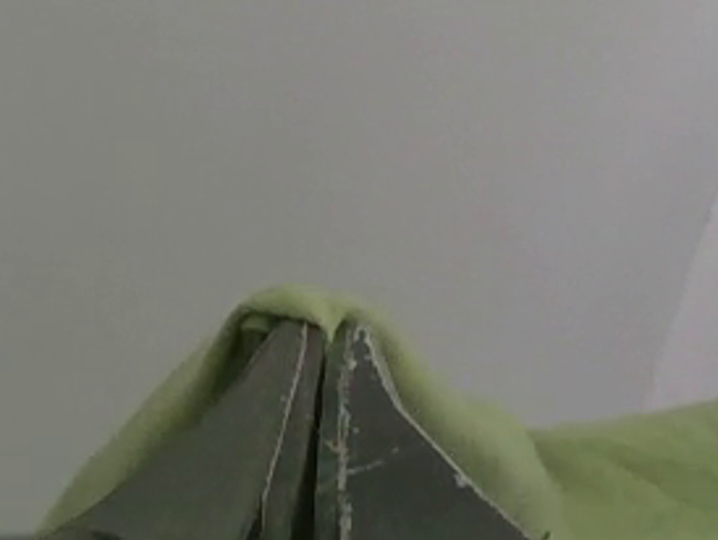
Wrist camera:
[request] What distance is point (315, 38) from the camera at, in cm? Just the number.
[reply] 53.6
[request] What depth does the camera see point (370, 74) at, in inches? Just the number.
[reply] 22.4
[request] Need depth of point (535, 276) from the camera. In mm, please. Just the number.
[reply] 761
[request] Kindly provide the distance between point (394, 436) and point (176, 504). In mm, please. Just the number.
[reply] 24
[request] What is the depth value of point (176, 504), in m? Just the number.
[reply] 0.084
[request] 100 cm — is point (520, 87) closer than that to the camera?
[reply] Yes
